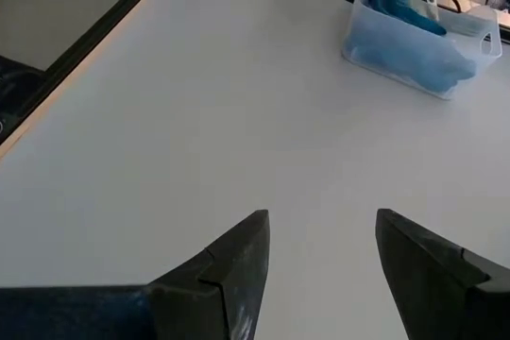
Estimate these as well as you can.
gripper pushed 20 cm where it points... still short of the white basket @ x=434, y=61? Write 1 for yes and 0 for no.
1
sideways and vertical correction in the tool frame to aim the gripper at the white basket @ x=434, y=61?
Go 17.1 cm to the right and 5.0 cm up.
